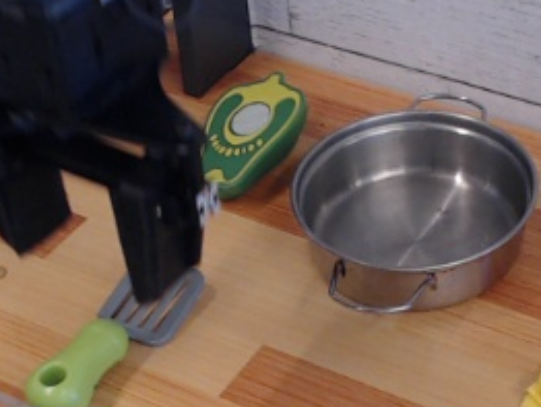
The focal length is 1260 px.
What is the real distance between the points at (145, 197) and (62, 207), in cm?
8.3
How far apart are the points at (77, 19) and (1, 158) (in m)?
0.070
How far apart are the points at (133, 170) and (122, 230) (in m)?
0.020
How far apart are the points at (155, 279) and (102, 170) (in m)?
0.037
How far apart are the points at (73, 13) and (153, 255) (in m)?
0.075
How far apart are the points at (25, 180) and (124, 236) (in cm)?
5.7
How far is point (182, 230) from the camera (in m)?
0.405
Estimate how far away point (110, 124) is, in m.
0.367
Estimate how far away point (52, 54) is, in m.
0.354
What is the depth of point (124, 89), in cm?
38.1
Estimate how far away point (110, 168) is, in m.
0.383
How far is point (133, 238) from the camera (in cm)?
38.2
